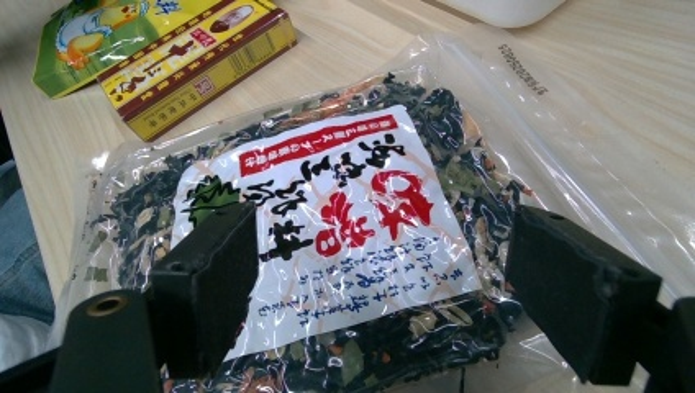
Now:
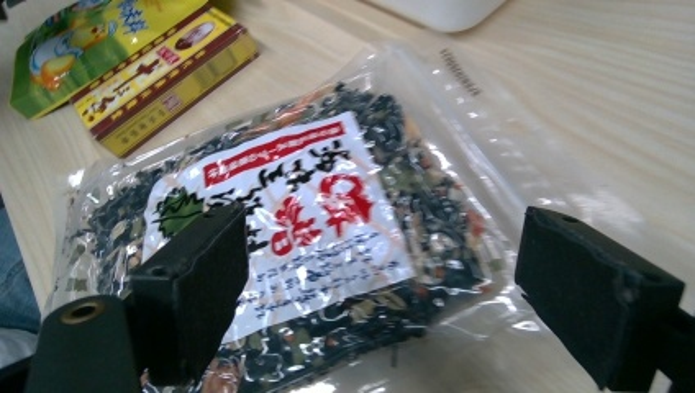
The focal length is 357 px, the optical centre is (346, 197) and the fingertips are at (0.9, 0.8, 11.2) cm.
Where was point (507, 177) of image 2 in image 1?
[583, 184]
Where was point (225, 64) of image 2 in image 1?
[262, 50]
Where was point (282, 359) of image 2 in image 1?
[329, 374]
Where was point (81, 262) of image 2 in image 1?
[102, 250]
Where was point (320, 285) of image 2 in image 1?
[373, 292]
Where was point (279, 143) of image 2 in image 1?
[324, 134]
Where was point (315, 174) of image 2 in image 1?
[366, 169]
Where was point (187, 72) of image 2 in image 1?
[223, 56]
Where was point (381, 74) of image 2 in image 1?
[433, 68]
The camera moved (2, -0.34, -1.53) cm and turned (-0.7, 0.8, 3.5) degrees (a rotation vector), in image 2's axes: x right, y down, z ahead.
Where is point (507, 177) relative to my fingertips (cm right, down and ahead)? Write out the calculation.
In image 1: (583, 184)
Lens distortion: small
Corrected for the turn = (583, 184) rotated by (0.7, -0.8, -3.5) degrees = (575, 166)
Parallax in x = 575 - 507 = 68 px
Pixels from centre = 575 - 346 = 229 px
Depth = (focal length * move right - pixels from centre * move ahead) / parallax = (357 * 2 - 229 * (-1.53)) / 68 = (714 - (-350.37)) / 68 = 1064.37 / 68 = 15.7 cm
Right of the camera = (x - centre x) * depth / focal length = (507 - 346) * 15.7 / 357 = 7.1 cm
Down from the camera = (y - centre y) * depth / focal length = (177 - 197) * 15.7 / 357 = -0.9 cm
From the fingertips = (right, down, depth) - fingertips = (7.1, -0.9, 15.7) - (0.9, 0.8, 11.2) = (6.2, -1.7, 4.5) cm
Between the fingers? no
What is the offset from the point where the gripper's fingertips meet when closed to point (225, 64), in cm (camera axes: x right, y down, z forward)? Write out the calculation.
In image 1: (262, 50)
Lens distortion: small
Corrected for the turn = (262, 50) rotated by (0.7, -0.8, -3.5) degrees = (247, 50)
Parallax in x = 247 - 225 = 22 px
Pixels from centre = 247 - 346 = -99 px
Depth = (focal length * move right - pixels from centre * move ahead) / parallax = (357 * 2 - (-99) * (-1.53)) / 22 = (714 - 151.47) / 22 = 562.53 / 22 = 25.6 cm
Right of the camera = (x - centre x) * depth / focal length = (225 - 346) * 25.6 / 357 = -8.7 cm
Down from the camera = (y - centre y) * depth / focal length = (64 - 197) * 25.6 / 357 = -9.5 cm
From the fingertips = (right, down, depth) - fingertips = (-8.7, -9.5, 25.6) - (0.9, 0.8, 11.2) = (-9.6, -10.3, 14.4) cm
Between the fingers? no
